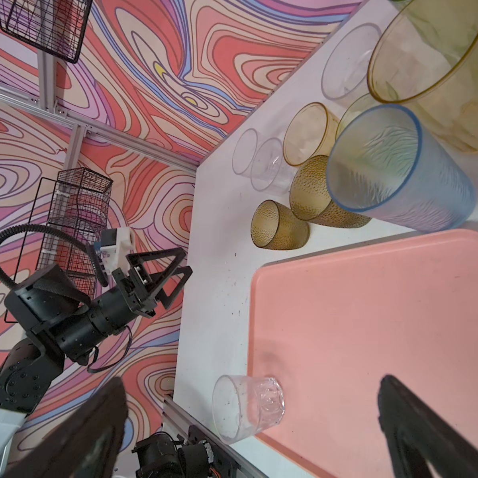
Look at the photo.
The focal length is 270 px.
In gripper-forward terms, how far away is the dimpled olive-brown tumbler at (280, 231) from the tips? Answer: The dimpled olive-brown tumbler at (280, 231): 301 millimeters.
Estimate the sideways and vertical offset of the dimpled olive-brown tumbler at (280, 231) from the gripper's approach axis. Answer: The gripper should go 42 millimeters to the right and 82 millimeters down.
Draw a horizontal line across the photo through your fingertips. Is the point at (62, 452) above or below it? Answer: In the photo, the point at (62, 452) is below the fingertips.
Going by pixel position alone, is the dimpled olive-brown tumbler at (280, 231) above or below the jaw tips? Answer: The dimpled olive-brown tumbler at (280, 231) appears above the jaw tips in the frame.
